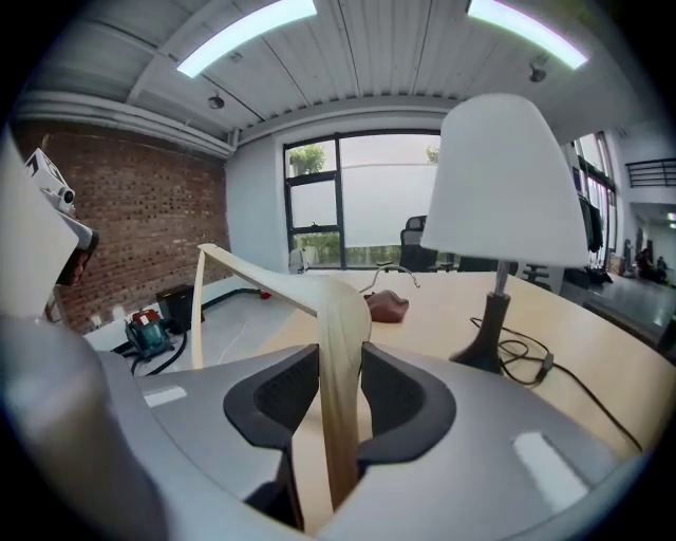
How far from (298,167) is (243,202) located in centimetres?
111.2

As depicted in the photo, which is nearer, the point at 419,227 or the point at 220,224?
the point at 419,227

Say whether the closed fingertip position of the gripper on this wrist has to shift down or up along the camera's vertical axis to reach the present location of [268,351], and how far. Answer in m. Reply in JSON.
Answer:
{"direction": "down", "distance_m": 0.111}

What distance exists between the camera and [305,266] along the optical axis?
2.481 m

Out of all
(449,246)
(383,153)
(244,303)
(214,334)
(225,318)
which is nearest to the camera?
(449,246)

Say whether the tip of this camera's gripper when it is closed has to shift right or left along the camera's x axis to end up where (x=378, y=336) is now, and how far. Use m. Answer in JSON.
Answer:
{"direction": "right", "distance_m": 0.090}

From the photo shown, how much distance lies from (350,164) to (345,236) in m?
1.130

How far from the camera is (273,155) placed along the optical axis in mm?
2115

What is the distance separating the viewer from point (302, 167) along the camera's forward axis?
2.328 metres

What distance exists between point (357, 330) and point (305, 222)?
2.612 meters

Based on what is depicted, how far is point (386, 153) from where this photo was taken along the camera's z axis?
2053mm

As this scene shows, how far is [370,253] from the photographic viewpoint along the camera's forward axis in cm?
244.3

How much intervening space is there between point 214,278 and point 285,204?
1.748m

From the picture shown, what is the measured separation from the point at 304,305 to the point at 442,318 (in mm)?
374

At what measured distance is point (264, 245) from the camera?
249.4 cm

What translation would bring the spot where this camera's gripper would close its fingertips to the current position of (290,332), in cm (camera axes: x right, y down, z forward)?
(-10.4, 9.6, 23.5)

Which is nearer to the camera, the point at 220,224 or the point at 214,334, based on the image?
the point at 214,334

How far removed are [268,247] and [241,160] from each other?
167.7 cm

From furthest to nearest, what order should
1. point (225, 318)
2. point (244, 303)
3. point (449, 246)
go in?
point (244, 303), point (225, 318), point (449, 246)

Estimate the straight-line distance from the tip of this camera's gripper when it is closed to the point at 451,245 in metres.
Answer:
0.152

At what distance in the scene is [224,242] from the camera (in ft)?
8.136

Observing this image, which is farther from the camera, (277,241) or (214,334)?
(277,241)

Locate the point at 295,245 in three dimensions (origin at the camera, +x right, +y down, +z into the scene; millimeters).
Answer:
(-761, -379, 2673)

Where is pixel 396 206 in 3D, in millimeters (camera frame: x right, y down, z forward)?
(854, -909, 2204)

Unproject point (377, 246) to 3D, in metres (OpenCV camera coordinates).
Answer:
(0.592, -0.322, 2.397)

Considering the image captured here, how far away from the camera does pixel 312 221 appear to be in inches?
98.79

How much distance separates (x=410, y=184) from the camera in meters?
2.088
